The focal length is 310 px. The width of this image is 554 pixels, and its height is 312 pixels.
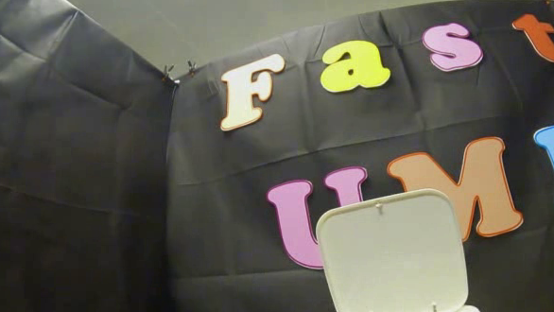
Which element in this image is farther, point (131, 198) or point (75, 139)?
point (131, 198)

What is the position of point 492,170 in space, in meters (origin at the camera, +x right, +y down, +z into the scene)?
(0.548, 0.022, 0.628)

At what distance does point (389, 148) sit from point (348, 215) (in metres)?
0.467

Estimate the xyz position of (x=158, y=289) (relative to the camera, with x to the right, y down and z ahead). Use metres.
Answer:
(-0.376, 0.431, 0.769)

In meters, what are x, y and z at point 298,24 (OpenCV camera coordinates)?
(0.121, -1.191, 2.162)

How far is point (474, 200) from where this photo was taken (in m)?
0.629

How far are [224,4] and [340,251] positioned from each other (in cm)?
213.1

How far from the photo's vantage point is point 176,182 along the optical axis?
1016 mm

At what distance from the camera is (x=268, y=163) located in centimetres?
89.2

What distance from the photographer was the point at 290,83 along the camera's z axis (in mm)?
968

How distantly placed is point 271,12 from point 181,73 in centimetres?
113.7

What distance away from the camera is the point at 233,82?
3.524 ft

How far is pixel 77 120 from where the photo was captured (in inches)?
26.78

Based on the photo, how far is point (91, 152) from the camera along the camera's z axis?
2.325 ft

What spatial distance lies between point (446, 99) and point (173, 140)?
0.934 metres

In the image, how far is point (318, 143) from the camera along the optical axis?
0.846 m

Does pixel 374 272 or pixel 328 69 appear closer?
pixel 374 272

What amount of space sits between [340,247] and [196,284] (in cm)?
71.5

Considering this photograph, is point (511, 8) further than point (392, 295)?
Yes

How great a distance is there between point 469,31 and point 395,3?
148.5 cm

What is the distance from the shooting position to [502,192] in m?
0.605
